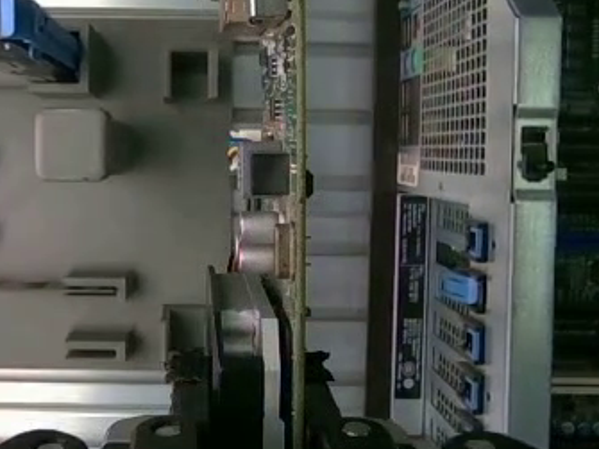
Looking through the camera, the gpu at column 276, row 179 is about 14.1cm away.
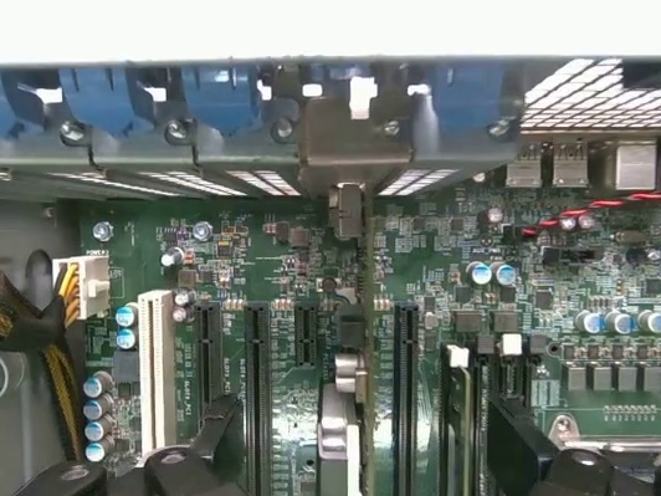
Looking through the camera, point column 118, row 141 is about 9.4cm away.
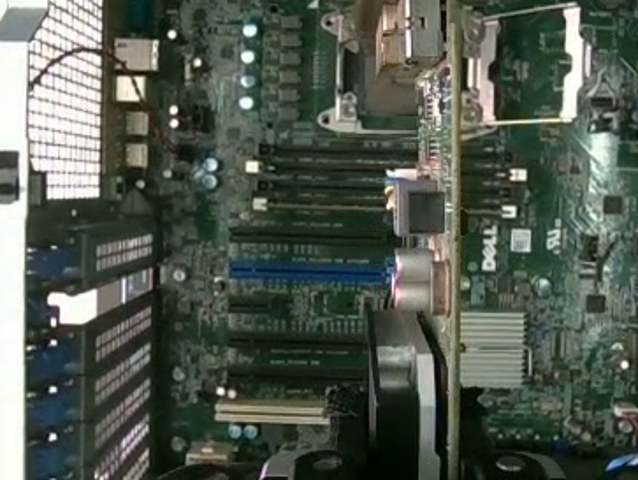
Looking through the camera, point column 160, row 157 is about 40.7cm away.
